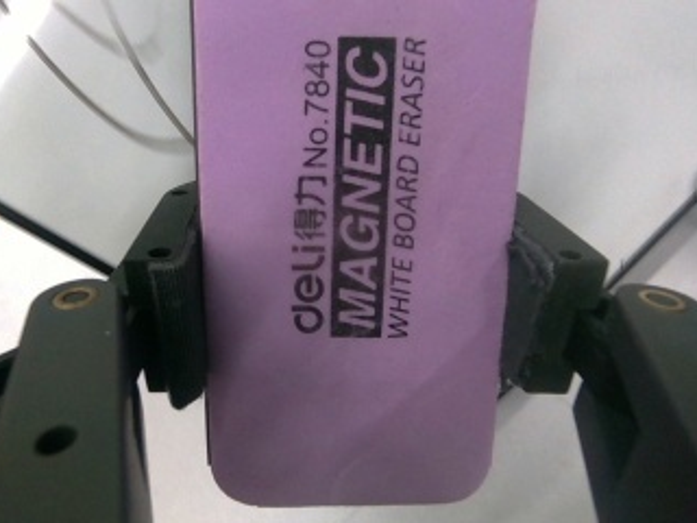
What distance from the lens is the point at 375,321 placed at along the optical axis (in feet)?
0.305

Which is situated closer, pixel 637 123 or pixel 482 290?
pixel 482 290

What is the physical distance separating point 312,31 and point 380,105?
0.055ft

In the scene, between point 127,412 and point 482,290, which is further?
point 482,290

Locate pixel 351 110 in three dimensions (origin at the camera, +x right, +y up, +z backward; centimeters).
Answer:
(0.0, 2.7, -8.4)

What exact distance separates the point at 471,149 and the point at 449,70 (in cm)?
1.4

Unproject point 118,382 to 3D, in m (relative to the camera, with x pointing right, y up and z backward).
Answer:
(-0.030, -0.016, -0.058)

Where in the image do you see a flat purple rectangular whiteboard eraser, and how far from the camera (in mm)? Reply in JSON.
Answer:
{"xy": [360, 251], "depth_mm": 90}

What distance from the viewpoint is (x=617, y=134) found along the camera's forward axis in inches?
5.02

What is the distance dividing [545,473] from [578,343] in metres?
0.109

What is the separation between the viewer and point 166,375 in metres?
0.083

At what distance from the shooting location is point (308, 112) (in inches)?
3.26

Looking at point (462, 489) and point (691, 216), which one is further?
point (691, 216)

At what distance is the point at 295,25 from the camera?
0.079 meters

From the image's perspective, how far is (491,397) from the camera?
0.099 metres

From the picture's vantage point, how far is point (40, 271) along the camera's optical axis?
0.288 metres

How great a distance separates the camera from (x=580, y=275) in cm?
8.2

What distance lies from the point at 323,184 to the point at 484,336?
0.044m
